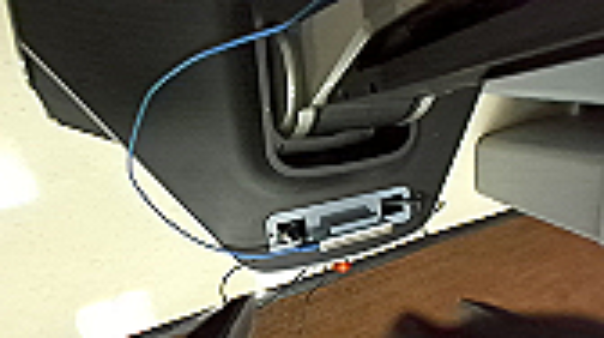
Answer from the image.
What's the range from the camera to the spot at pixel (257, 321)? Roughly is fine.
0.84 meters.
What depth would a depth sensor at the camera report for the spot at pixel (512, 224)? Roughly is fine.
1.15 meters.
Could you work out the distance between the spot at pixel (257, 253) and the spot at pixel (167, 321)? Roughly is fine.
0.51 meters.
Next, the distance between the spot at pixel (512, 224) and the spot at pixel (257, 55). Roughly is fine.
1.17 meters.
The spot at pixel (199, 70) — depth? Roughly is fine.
0.36 meters.
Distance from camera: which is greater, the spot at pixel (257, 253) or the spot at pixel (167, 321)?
The spot at pixel (167, 321).
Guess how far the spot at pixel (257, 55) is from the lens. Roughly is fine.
0.35 meters.
